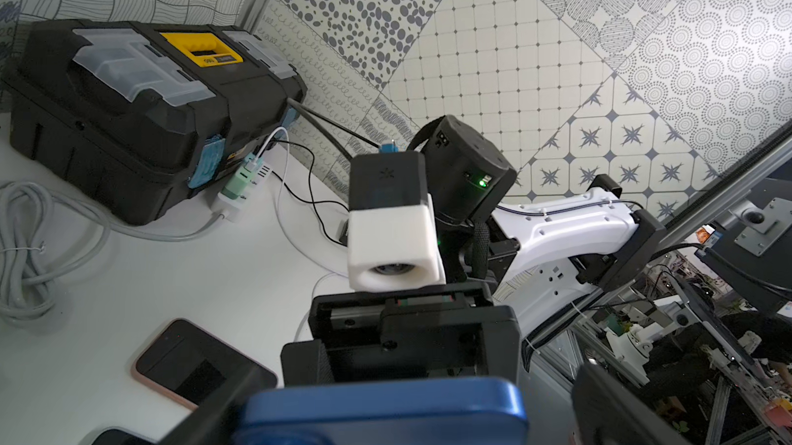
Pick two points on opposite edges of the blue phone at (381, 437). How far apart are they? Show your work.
True size: about 6.7 cm
Opposite edges: (233, 437), (525, 437)
Apparent size = 525 - 233 = 292 px
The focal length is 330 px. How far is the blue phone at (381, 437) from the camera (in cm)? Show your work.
Depth = focal length * true size / apparent size = 330 * 6.7 / 292 = 7.6 cm
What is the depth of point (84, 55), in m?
0.378
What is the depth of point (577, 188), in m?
0.764
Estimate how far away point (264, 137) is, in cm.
64.0
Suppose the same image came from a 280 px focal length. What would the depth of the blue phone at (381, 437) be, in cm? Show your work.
Depth = focal length * true size / apparent size = 280 * 6.7 / 292 = 6.4 cm
